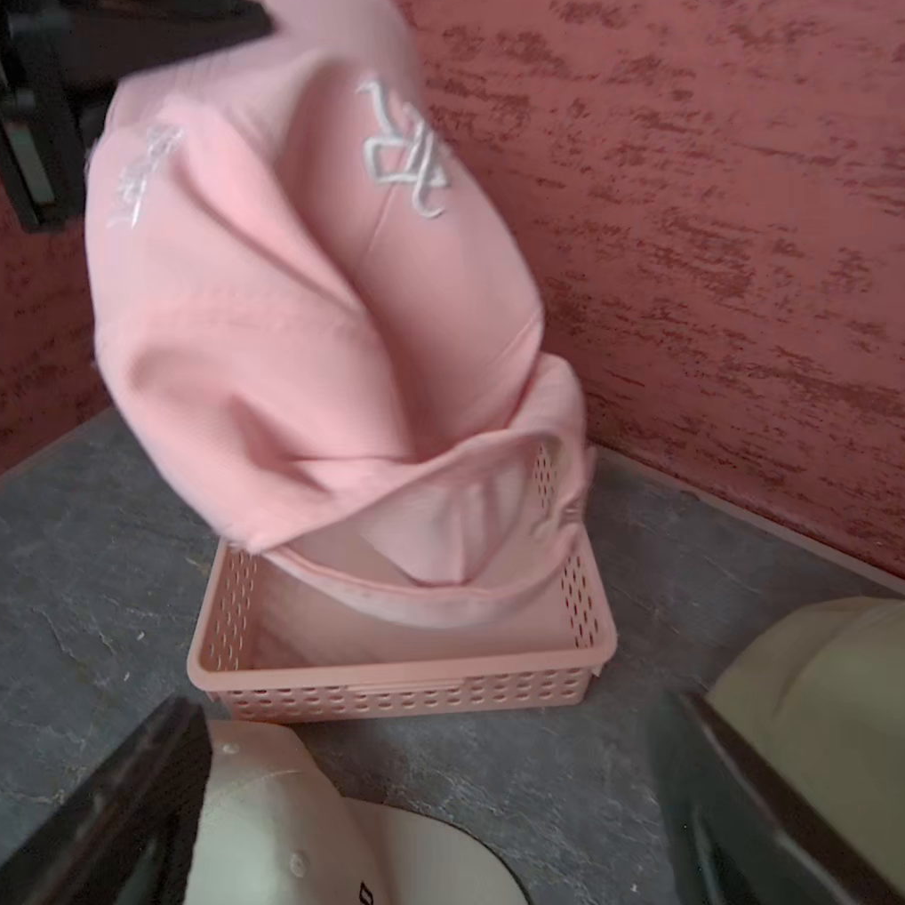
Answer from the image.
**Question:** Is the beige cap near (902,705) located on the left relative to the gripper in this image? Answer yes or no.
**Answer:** no

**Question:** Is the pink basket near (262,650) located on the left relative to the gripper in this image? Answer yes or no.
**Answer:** yes

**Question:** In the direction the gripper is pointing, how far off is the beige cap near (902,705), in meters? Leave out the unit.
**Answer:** 0.150

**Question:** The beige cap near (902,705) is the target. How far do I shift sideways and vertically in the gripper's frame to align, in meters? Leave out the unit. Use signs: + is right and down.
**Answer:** (0.250, 0.189)

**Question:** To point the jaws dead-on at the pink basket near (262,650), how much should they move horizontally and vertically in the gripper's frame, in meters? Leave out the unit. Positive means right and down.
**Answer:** (-0.119, 0.271)

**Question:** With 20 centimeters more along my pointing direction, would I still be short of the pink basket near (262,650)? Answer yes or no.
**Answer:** yes

